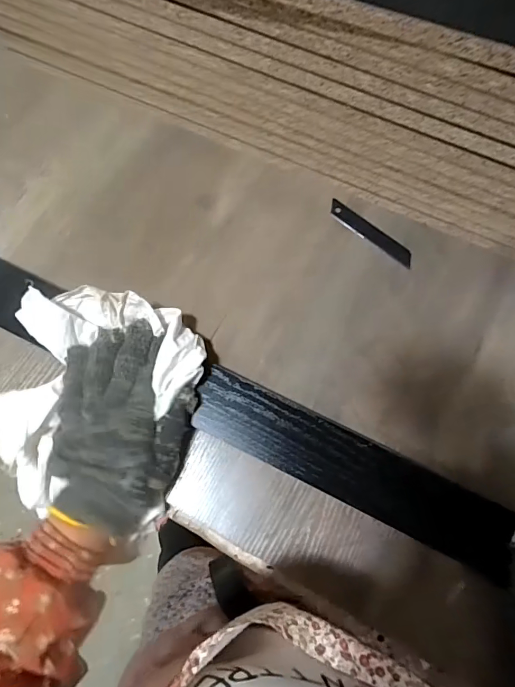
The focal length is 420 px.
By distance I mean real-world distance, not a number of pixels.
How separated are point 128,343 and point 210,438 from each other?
0.106 meters

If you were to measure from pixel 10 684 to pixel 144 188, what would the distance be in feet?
1.314

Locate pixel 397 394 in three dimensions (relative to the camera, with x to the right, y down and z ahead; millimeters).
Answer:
(125, 45, 374)

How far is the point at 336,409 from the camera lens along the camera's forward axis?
0.369m

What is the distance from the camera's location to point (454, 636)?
32.0cm

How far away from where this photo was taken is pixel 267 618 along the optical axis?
0.220 meters

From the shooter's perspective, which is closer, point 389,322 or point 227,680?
point 227,680

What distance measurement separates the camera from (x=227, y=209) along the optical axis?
1.355 ft

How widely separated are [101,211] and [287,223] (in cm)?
18.6

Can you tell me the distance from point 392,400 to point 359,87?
0.253 metres

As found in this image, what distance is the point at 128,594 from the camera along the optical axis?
1.061 m

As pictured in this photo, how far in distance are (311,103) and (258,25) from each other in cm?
6.7

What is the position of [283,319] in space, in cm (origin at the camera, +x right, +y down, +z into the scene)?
(2.4, -2.2, 39.0)

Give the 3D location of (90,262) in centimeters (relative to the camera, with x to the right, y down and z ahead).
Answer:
(-16.0, -7.8, 40.2)

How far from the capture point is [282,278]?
1.309ft

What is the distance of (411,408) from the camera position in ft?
1.214

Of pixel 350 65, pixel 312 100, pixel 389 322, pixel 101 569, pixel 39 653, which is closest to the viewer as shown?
pixel 39 653

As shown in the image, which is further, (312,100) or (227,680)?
(312,100)

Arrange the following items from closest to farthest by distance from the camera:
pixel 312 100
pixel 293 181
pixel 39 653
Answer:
1. pixel 39 653
2. pixel 312 100
3. pixel 293 181

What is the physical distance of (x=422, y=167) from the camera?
354mm

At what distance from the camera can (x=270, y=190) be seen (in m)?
0.423

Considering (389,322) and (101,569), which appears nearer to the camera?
(389,322)

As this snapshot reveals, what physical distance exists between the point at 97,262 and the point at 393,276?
0.938 feet
